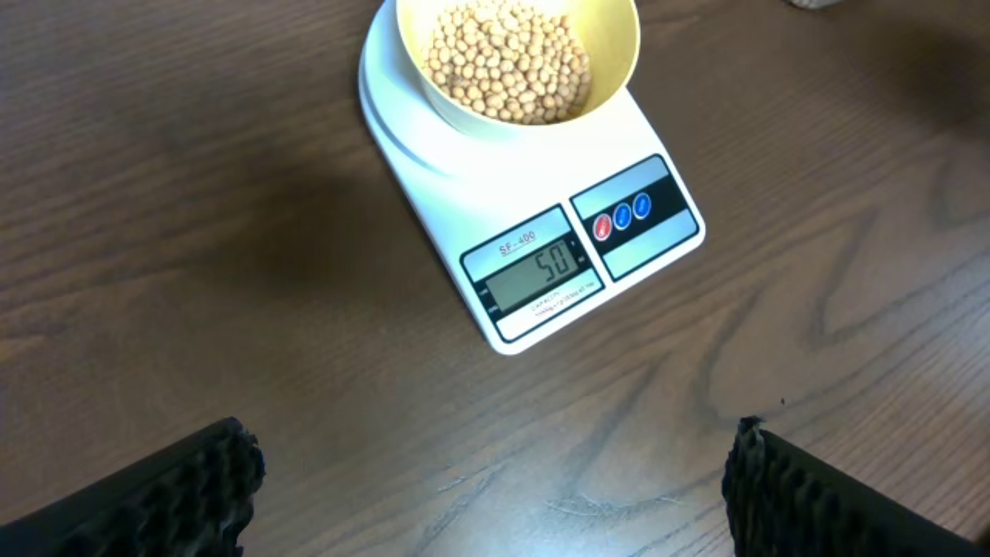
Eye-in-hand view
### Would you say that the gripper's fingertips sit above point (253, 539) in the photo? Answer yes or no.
yes

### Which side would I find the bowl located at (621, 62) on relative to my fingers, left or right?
right

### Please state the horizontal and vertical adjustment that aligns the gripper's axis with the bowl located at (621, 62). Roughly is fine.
right 0.06m, up 0.06m

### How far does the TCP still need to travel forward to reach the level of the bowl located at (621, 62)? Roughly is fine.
0.21m

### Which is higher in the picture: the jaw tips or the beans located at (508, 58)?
the beans located at (508, 58)

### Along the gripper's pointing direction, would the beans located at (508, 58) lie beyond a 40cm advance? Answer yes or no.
no

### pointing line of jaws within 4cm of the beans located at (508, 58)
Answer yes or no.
no

